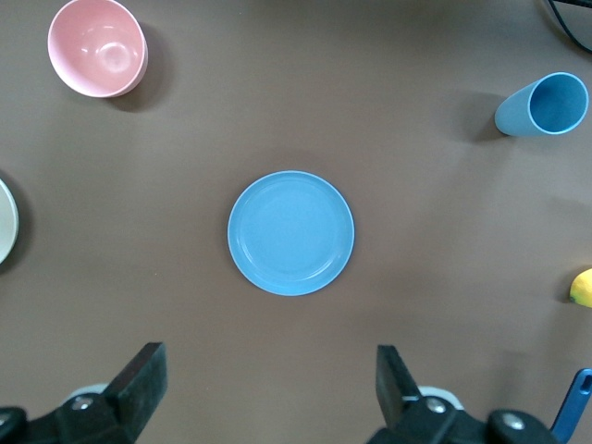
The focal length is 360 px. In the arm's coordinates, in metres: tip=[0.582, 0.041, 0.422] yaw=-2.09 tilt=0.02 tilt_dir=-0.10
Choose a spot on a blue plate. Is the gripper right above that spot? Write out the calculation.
Blue plate: at (290, 232)
Where the gripper would land: (291, 235)
Error right in the image ~ 0.000 m
Error up in the image ~ 0.004 m
Image right, in the arm's axes = (cos(yaw), sin(yaw)) = (cos(-2.09), sin(-2.09)) = (-0.496, -0.868)
Image up, in the arm's axes = (-sin(yaw), cos(yaw)) = (0.868, -0.496)
Move = error right * image right + error up * image up = 0.000 * (-0.496, -0.868) + 0.004 * (0.868, -0.496) = (0.003, -0.002) m
New position = tip + move = (0.582, 0.041) + (0.003, -0.002) = (0.585, 0.039) m
Distance to move = sqrt(0.003**2 + (-0.002)**2) = 0.004 m
Lined up (within 0.02 m)? 0.004 < 0.02, so yes
